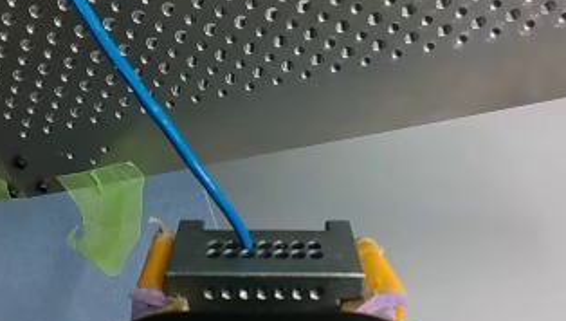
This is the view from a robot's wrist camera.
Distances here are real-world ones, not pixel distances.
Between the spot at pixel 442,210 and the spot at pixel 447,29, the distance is 34cm.
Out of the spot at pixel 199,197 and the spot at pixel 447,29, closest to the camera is the spot at pixel 447,29.
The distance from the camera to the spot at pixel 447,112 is 40cm.
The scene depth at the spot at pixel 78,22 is 34cm.
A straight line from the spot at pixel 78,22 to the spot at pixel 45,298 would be 41cm long.
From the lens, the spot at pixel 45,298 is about 63cm away.
